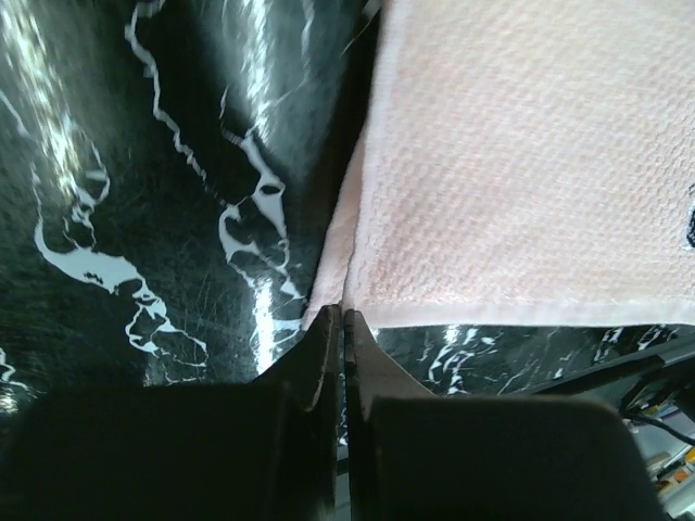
- Looking at this photo, is the point at (x=282, y=441) farther from the camera than the point at (x=118, y=253)?
- no
- As seen in the photo, which lies farther from the camera: the point at (x=206, y=379) or the point at (x=19, y=267)? Answer in a sentence.
- Of the point at (x=206, y=379) and the point at (x=19, y=267), the camera is farther from the point at (x=206, y=379).
- Under 30 cm from the camera, the point at (x=5, y=246)?
- yes
- Which one is deeper in the image, the point at (x=211, y=278) or the point at (x=304, y=128)? Answer in a sentence.
- Of the point at (x=304, y=128) and the point at (x=211, y=278), the one sitting further away is the point at (x=211, y=278).
